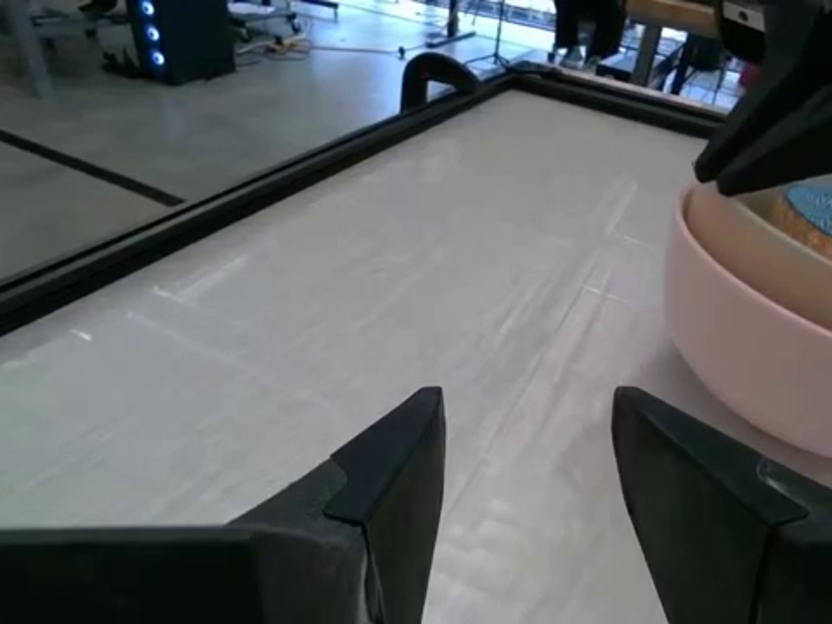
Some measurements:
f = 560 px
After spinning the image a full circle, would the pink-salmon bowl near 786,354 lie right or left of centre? right
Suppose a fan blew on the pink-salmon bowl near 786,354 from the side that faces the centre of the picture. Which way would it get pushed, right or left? right
